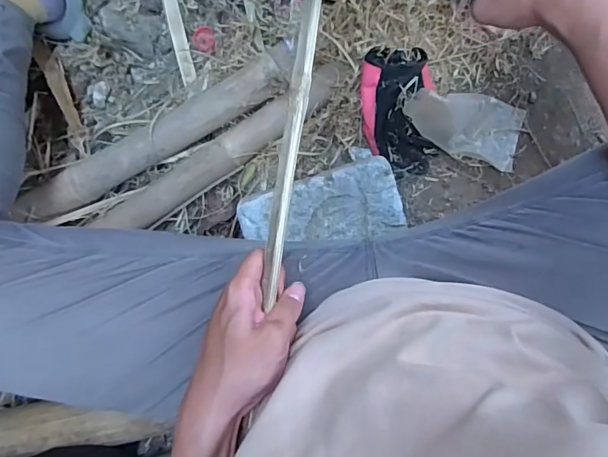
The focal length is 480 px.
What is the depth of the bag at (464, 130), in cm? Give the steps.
Edges: (404, 106), (518, 141)
Physical size ≈ 16.3 cm
Apparent size = √((518 - 404)² + (141 - 106)²) = 119 px
Distance from the camera = focal length · physical size / apparent size = 480 · 16.3 / 119 = 65.7 cm
